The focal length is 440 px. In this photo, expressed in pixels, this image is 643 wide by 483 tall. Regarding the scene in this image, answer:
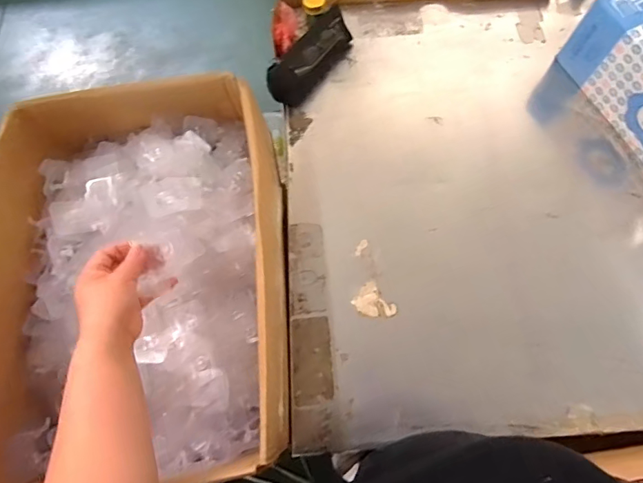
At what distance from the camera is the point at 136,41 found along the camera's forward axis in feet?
5.749

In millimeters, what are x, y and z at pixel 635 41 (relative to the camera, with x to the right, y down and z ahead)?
(482, -305, 619)

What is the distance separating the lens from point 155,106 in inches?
30.74

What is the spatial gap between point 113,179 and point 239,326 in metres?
0.292

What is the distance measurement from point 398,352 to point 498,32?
633mm

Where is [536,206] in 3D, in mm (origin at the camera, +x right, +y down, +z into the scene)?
(360, -60, 716)

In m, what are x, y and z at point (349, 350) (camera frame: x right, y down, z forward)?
(0.043, 0.155, 0.674)

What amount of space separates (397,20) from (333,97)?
0.217 m

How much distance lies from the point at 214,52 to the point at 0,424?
1704 mm

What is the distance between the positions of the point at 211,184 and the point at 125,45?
1.422 m

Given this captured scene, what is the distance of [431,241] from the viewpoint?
2.319 feet

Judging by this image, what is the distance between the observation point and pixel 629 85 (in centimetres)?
66.9

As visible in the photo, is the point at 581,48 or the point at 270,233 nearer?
the point at 270,233

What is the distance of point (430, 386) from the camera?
25.81 inches

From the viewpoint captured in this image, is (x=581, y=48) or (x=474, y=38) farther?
(x=474, y=38)

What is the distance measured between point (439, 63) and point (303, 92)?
0.267 meters

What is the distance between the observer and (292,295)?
0.699 meters

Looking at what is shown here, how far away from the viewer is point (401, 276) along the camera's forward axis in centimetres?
69.4

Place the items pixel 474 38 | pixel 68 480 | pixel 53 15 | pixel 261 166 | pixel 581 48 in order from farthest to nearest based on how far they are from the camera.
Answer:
pixel 53 15
pixel 474 38
pixel 581 48
pixel 261 166
pixel 68 480

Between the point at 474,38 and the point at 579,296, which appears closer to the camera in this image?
the point at 579,296

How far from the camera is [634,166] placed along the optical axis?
0.749 m

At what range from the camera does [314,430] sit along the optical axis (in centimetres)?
64.5

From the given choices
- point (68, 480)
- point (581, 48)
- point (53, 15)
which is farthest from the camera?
point (53, 15)
